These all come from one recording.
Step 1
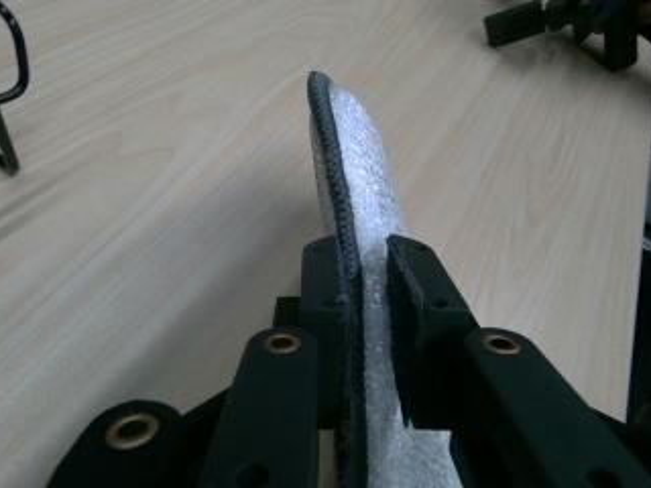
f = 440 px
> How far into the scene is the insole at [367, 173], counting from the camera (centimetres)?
Around 12.5 cm
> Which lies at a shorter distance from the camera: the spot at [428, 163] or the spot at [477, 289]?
The spot at [477, 289]
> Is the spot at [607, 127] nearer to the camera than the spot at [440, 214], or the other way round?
The spot at [440, 214]
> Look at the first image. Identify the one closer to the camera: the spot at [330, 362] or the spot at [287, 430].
The spot at [287, 430]
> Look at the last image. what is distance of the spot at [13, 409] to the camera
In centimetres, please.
Around 13.1 cm
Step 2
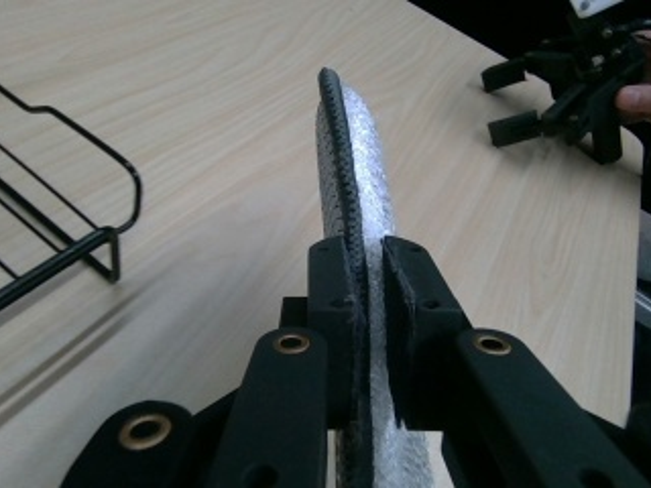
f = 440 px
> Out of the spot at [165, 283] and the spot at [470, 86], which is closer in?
The spot at [165, 283]
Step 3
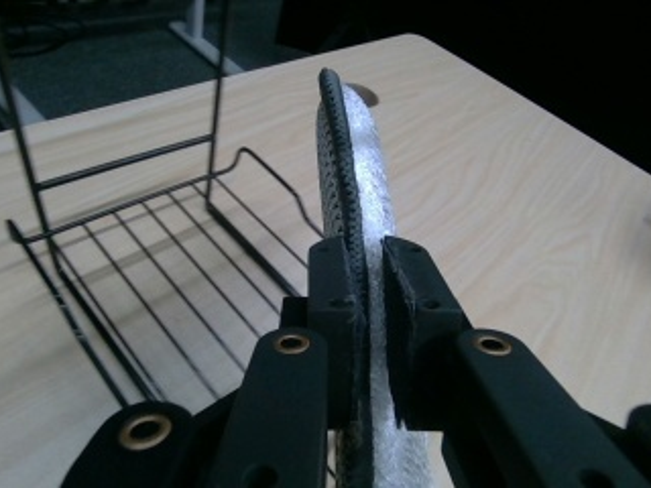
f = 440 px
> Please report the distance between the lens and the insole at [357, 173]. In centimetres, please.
Around 12.8 cm
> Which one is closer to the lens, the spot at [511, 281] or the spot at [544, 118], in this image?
The spot at [511, 281]
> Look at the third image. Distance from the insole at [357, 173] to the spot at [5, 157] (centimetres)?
Around 28.8 cm
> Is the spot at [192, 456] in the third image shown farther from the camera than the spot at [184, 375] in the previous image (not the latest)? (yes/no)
No
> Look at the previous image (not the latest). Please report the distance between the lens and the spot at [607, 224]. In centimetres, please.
Around 37.6 cm
